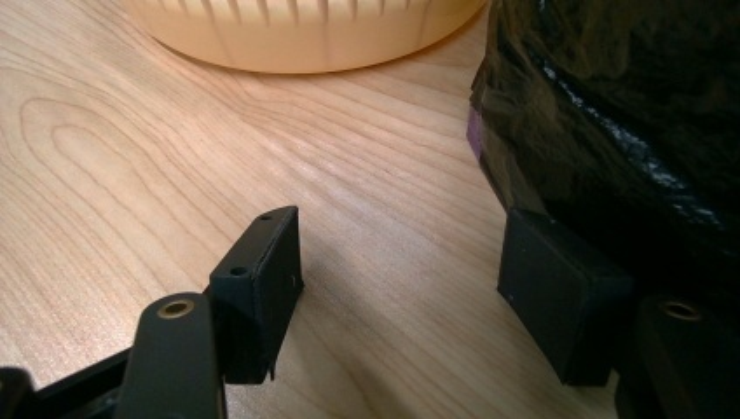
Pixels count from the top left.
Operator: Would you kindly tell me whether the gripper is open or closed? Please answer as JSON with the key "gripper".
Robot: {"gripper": "open"}
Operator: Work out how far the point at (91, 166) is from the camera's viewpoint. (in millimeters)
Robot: 129 mm
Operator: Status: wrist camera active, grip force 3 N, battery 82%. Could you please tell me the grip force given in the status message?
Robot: The grip force is given as 3 N.
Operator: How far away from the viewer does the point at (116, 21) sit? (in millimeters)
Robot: 171 mm
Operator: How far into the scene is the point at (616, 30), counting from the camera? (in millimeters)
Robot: 55 mm
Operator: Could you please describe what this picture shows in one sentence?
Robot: A black two-fingered gripper is held over a light wood-grain surface, with a shiny black plastic-wrapped object on the right and the base of a pale orange ribbed container at the top.
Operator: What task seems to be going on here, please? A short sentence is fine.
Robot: The gripper seems to be getting ready to pick something up from the table, though the exact target isn't clear.
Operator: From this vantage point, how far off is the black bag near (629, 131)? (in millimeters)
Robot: 58 mm
